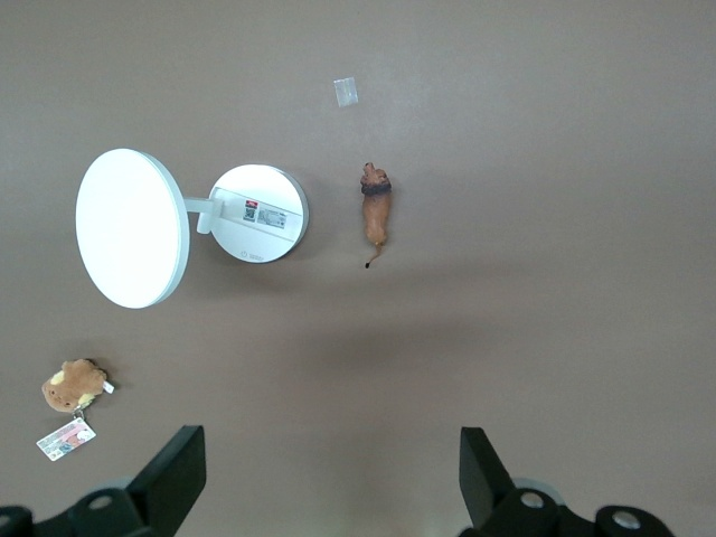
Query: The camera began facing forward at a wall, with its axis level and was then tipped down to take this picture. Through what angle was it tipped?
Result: 78 deg
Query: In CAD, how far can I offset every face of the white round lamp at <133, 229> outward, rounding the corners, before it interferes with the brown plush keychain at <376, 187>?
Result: 71 mm
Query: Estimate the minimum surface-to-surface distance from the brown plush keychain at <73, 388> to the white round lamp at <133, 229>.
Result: 257 mm
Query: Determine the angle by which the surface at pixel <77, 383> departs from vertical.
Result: 64 deg
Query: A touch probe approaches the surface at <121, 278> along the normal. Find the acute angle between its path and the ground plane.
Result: 69 deg
